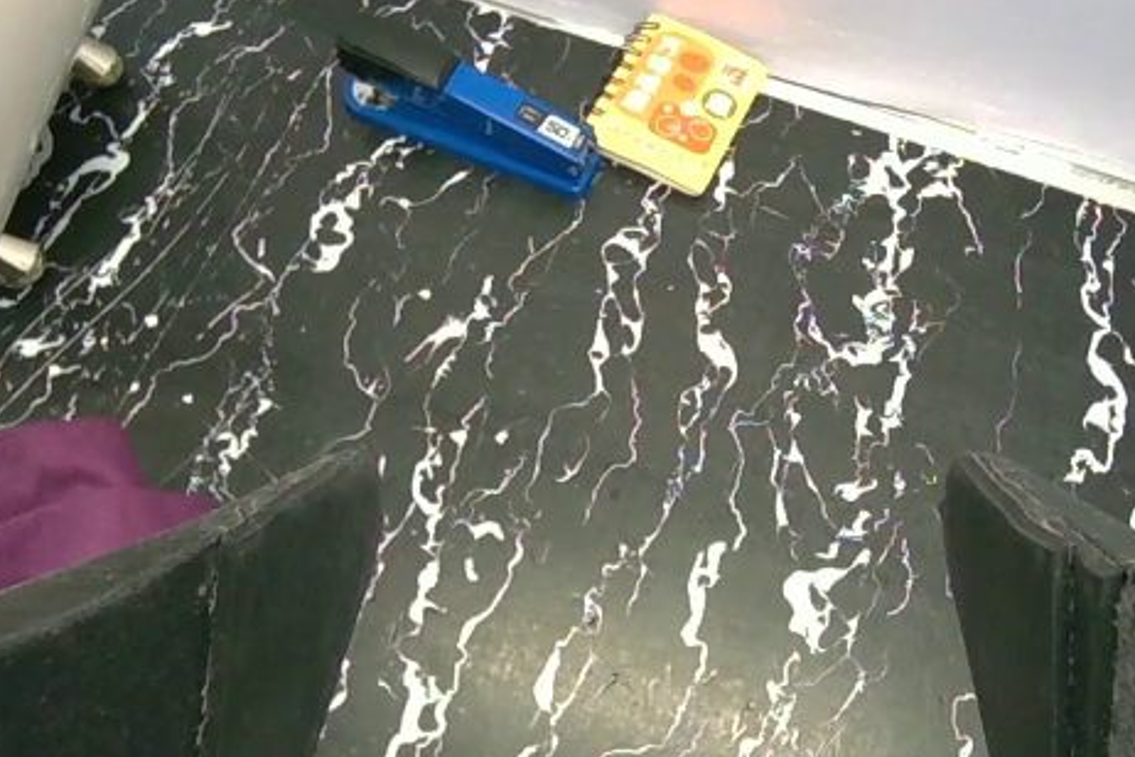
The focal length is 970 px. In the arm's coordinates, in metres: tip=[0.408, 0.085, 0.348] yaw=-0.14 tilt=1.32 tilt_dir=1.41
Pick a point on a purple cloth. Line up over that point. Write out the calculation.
Purple cloth: at (30, 500)
Going straight down, the gripper lands at: (611, 701)
Offset right in the picture ≈ -0.231 m
Offset up in the picture ≈ 0.064 m
Picture right, in the arm's axes = (cos(yaw), sin(yaw)) = (cos(-0.14), sin(-0.14)) = (0.990, -0.140)
Picture up, in the arm's axes = (-sin(yaw), cos(yaw)) = (0.140, 0.990)
Move = offset right * picture right + offset up * picture up = -0.231 * (0.990, -0.140) + 0.064 * (0.140, 0.990) = (-0.220, 0.096) m
Goal = tip + move = (0.408, 0.085) + (-0.220, 0.096) = (0.188, 0.181) m
Length of the move = sqrt((-0.220)^2 + 0.096^2) = 0.240 m
Lined up before the move (within 0.02 m)? 0.240 >= 0.02, so no
